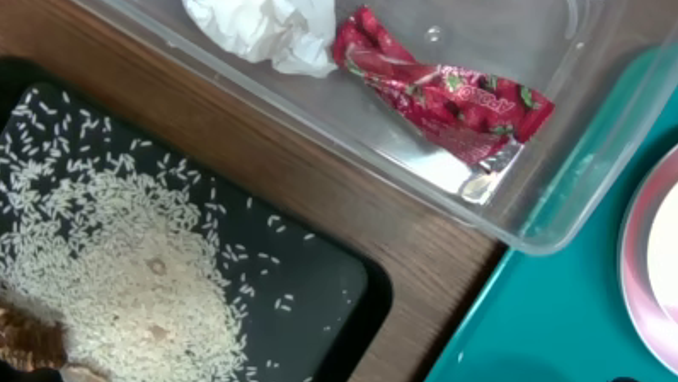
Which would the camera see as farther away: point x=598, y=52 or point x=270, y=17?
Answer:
point x=598, y=52
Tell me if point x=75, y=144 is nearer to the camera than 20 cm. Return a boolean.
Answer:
false
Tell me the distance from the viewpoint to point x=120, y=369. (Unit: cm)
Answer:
around 35.2 cm
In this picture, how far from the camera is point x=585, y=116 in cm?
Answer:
around 35.6 cm
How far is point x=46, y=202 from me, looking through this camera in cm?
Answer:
around 34.2 cm
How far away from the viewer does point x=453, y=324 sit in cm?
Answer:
around 37.1 cm
